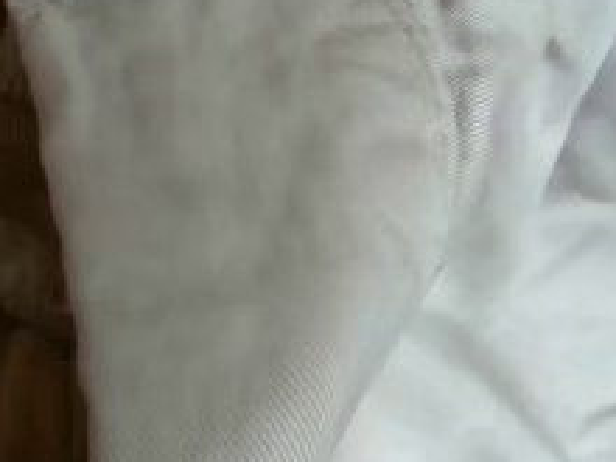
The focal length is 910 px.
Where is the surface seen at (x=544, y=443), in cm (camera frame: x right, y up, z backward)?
(8.7, -8.1, -36.3)

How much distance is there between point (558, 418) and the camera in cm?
36.9

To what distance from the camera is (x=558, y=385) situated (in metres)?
0.368

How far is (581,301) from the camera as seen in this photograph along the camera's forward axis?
36.9 centimetres

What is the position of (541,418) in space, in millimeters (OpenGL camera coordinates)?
(86, -72, -365)

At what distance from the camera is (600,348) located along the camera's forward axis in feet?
1.233

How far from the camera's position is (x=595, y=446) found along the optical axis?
37.6 cm

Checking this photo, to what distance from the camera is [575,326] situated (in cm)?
36.9

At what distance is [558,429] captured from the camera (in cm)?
36.9

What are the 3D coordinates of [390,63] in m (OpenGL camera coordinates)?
(0.024, 0.053, -0.299)

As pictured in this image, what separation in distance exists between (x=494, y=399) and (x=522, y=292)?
41mm

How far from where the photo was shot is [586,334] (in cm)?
37.2

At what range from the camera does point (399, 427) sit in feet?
1.081
